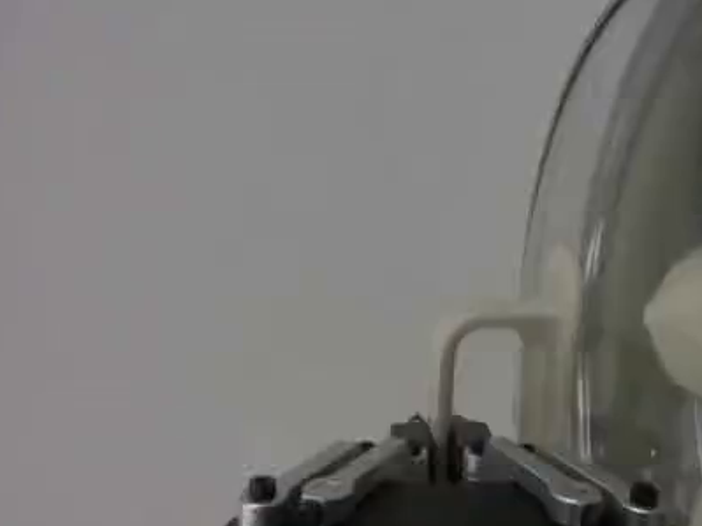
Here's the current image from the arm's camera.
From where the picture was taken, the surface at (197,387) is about 20.5 inches away.
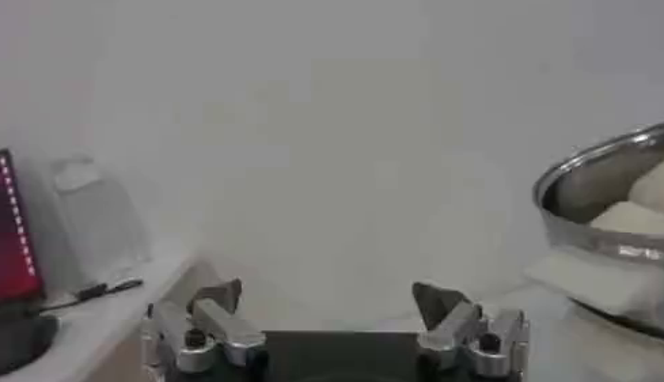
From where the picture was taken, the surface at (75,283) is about 30.1 inches away.
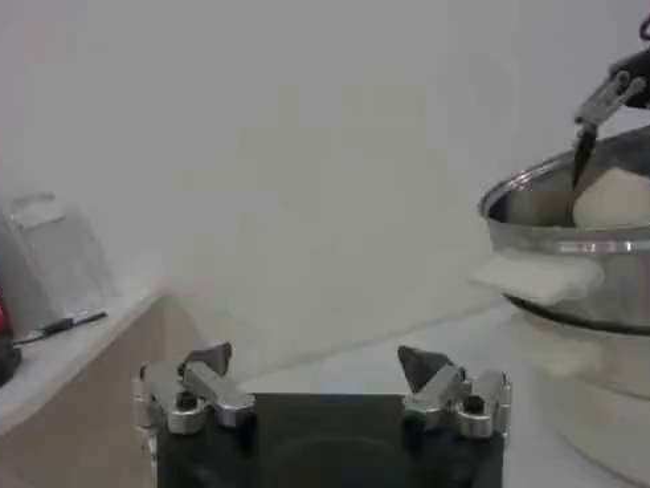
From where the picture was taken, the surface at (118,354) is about 29.7 inches away.
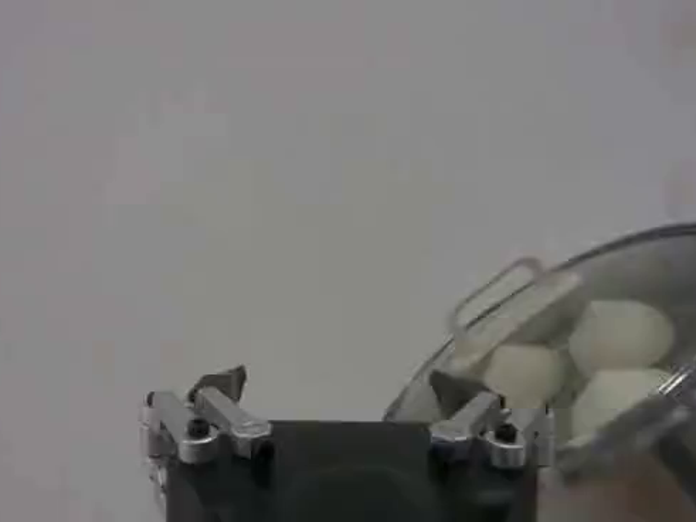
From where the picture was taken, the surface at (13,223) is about 24.8 inches away.
